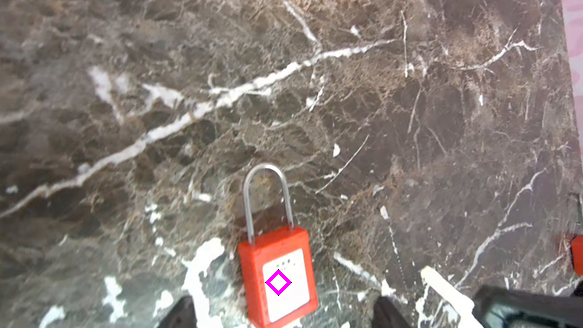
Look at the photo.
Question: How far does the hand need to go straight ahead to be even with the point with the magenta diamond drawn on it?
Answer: 5.8 cm.

